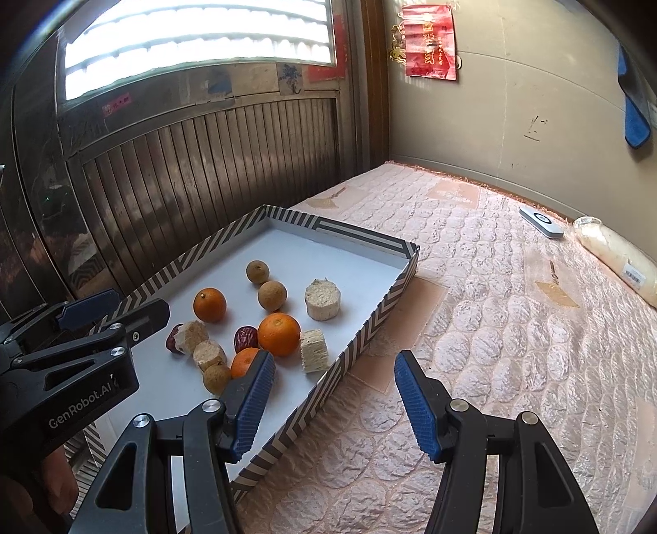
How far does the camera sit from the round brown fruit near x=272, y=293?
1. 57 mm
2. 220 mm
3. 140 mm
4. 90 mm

2.

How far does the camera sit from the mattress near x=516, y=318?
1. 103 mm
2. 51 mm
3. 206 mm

3.

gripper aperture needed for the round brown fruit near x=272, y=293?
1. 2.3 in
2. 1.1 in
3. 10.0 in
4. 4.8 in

2.

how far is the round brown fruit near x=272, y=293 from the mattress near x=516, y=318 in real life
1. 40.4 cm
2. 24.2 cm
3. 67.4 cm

2.

